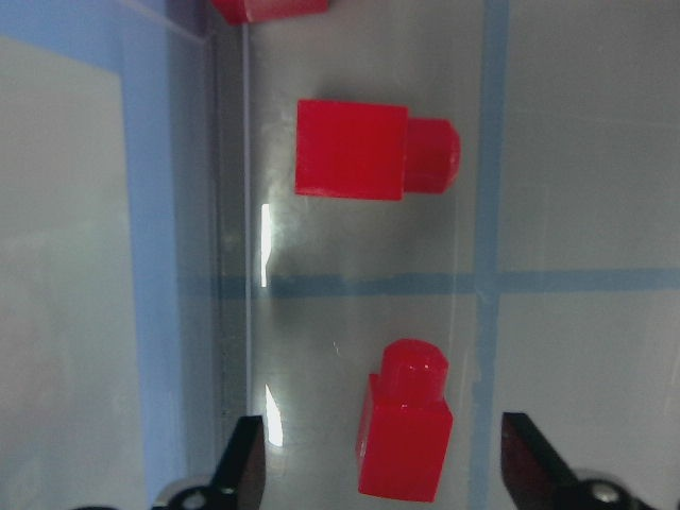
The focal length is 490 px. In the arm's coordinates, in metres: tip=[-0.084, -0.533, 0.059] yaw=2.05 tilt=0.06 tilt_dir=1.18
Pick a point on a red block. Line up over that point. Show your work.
Red block: pixel (404, 436)
Going straight down, the gripper lands at: (365, 361)
Offset right in the picture ≈ 0.013 m
Offset up in the picture ≈ -0.020 m
Picture right, in the arm's axes = (cos(yaw), sin(yaw)) = (cos(2.05), sin(2.05)) = (-0.461, 0.887)
Picture up, in the arm's axes = (-sin(yaw), cos(yaw)) = (-0.887, -0.461)
Move = offset right · picture right + offset up · picture up = 0.013 · (-0.461, 0.887) + (-0.020) · (-0.887, -0.461) = (0.012, 0.021) m
Target = tip + move = (-0.084, -0.533) + (0.012, 0.021) = (-0.072, -0.512) m
Distance to move = √(0.012² + 0.021²) = 0.024 m
Already lined up (within 0.02 m)? 0.024 ≥ 0.02, so no
